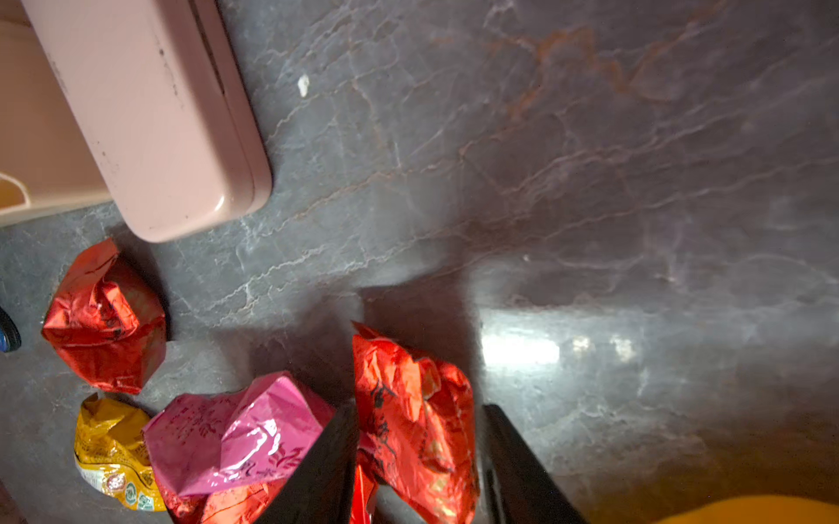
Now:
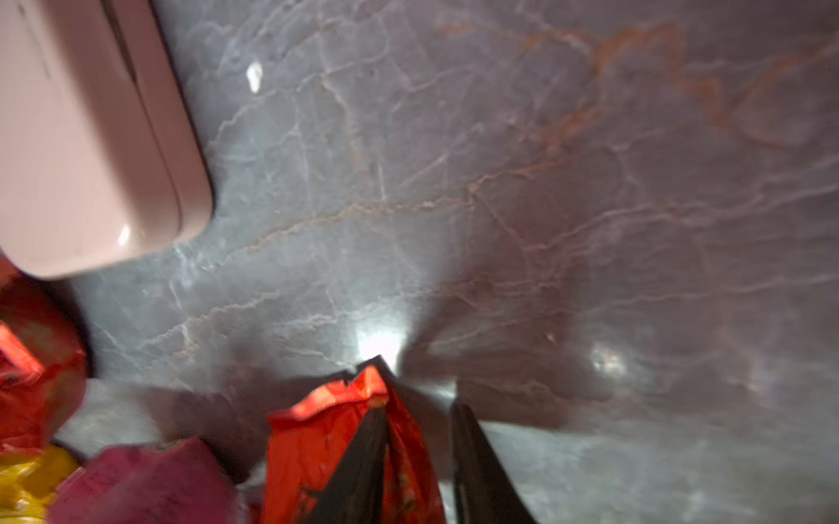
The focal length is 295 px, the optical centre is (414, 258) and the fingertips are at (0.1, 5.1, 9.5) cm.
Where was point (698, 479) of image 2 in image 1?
[644, 359]
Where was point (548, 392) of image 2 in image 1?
[528, 303]
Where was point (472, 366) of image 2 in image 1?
[470, 289]
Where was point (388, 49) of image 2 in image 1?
[398, 59]
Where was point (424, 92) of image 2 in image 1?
[424, 86]
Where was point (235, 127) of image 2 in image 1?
[289, 123]
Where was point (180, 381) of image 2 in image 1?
[243, 333]
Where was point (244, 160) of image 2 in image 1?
[296, 147]
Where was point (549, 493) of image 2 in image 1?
[535, 388]
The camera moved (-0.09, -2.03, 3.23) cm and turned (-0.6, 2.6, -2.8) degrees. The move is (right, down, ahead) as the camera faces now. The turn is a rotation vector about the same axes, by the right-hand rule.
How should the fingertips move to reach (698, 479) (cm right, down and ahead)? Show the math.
Match in image 1: (644, 359)
Lens distortion: small
Corrected for the turn = (644, 359) rotated by (0.6, -2.6, 2.8) degrees = (618, 363)
Shift in y = 363 - 479 = -116 px
Pixels from centre = 363 - 258 = 105 px
Depth = (focal length × move down - pixels from centre × move ahead) / shift = (295 × (-2.03) - 105 × 3.23) / (-116) = (-598.85 - 339.15) / (-116) = -938 / (-116) = 8.1 cm
Right of the camera ≈ 7.9 cm
Down from the camera ≈ 5.7 cm
From the fingertips = (right, down, depth) - fingertips = (7.9, 5.7, 8.1) - (0.1, 5.1, 9.5) = (7.8, 0.6, -1.4) cm
Would closing now pinch that exact spot? no
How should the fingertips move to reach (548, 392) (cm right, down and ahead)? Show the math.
Match in image 1: (528, 303)
Lens distortion: small
Corrected for the turn = (528, 303) rotated by (0.6, -2.6, 2.8) degrees = (511, 304)
Shift in y = 304 - 392 = -88 px
Pixels from centre = 304 - 258 = 46 px
Depth = (focal length × move down - pixels from centre × move ahead) / shift = (295 × (-2.03) - 46 × 3.23) / (-88) = (-598.85 - 148.58) / (-88) = -747.43 / (-88) = 8.5 cm
Right of the camera ≈ 3.9 cm
Down from the camera ≈ 3.6 cm
From the fingertips = (right, down, depth) - fingertips = (3.9, 3.6, 8.5) - (0.1, 5.1, 9.5) = (3.8, -1.5, -1.0) cm
Would closing now pinch that exact spot? maybe
